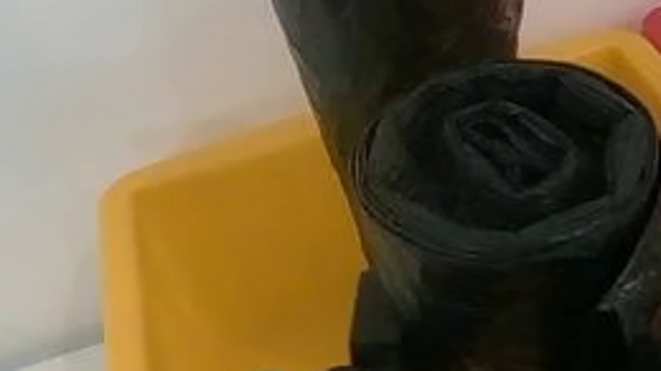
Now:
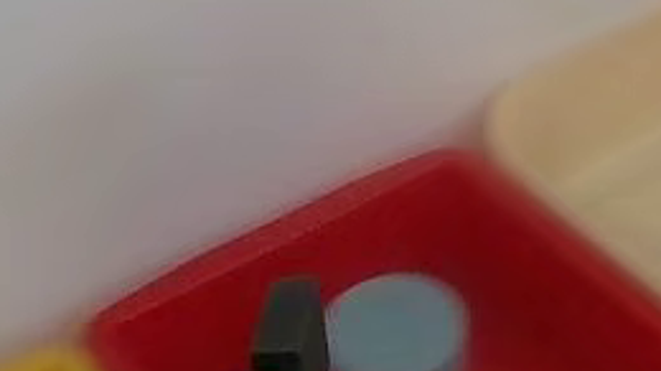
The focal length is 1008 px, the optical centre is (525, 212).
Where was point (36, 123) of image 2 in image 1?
out of view
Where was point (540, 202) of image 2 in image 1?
out of view
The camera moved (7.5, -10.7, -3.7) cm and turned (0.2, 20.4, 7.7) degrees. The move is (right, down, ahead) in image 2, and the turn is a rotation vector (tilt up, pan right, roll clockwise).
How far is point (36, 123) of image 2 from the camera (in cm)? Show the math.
Same point in image 1: out of view, so can't triangulate
Depth by eye ≈ 34.4 cm
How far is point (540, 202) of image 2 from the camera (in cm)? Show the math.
Same point in image 1: out of view, so can't triangulate
Depth by eye ≈ 42.7 cm
